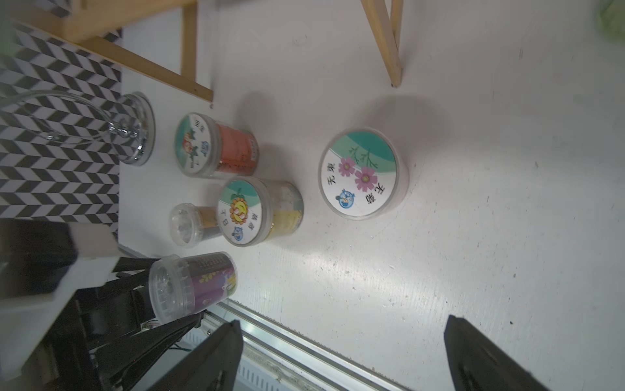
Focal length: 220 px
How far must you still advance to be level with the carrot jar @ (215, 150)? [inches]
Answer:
8.9 in.
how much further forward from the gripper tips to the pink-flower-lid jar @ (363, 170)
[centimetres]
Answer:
13.1 cm.
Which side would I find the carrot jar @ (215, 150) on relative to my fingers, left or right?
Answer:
Left.
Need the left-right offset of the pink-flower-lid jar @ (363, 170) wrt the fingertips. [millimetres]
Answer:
Right by 30 mm.
